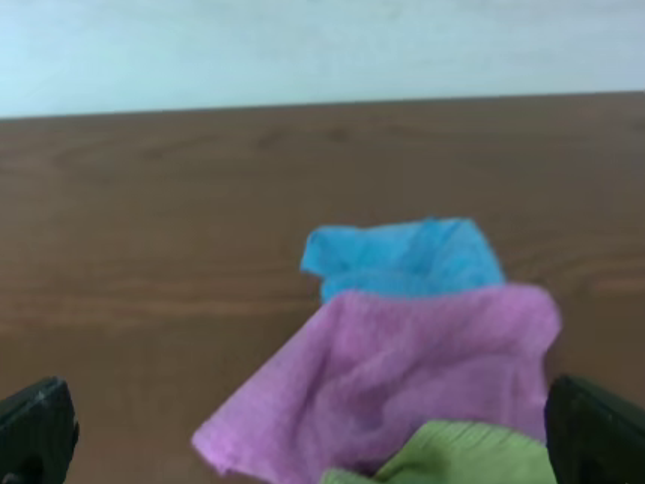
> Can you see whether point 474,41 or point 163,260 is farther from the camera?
point 474,41
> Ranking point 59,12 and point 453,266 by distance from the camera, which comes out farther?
point 59,12
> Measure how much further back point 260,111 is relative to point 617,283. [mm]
204
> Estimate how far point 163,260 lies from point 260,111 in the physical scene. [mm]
284
